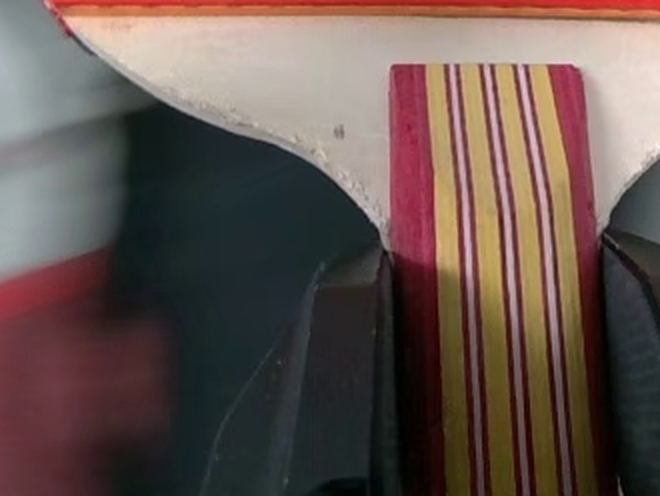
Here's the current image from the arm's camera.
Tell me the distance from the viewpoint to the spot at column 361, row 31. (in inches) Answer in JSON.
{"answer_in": 4.0}
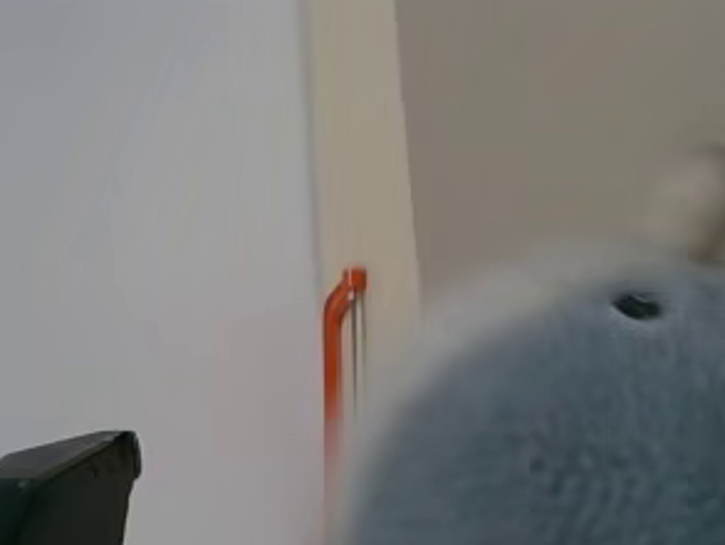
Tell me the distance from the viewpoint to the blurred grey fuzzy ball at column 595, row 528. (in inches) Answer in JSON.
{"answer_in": 4.0}
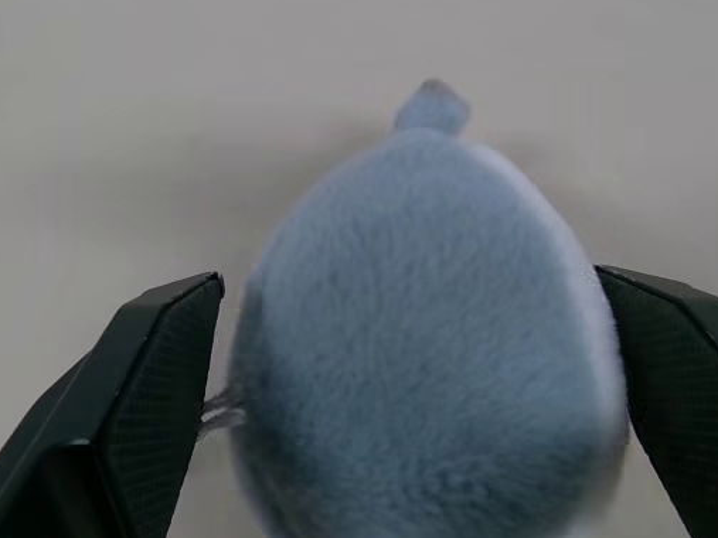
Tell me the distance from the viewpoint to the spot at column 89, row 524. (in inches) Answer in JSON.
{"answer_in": 2.4}
